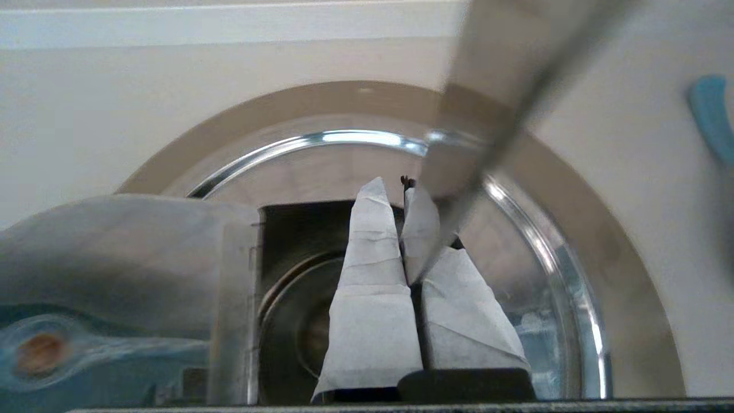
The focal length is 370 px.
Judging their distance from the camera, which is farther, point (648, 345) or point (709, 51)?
point (709, 51)

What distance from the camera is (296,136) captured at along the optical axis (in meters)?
0.21

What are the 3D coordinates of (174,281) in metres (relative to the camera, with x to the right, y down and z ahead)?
(-0.093, 0.035, 0.174)

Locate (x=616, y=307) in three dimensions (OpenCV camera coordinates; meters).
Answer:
(0.126, 0.052, 0.188)

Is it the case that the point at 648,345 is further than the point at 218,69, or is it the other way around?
the point at 218,69

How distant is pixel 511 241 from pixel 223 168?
0.16 m

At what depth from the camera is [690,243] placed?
7.96 inches

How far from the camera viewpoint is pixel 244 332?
176 millimetres

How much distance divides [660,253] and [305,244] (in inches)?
7.58

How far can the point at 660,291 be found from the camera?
193 millimetres

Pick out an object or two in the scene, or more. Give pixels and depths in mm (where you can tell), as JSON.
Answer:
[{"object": "collar", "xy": [631, 269], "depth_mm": 195}, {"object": "lid", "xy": [125, 253]}, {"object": "diagonal flat metal strip", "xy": [499, 102]}]

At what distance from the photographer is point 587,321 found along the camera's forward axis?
18.5 cm

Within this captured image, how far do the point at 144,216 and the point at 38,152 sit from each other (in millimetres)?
106

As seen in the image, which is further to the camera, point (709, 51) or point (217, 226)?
point (709, 51)

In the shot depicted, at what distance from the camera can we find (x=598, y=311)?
18.7 centimetres

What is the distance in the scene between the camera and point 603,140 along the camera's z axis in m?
0.22

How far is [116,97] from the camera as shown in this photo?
0.23 metres
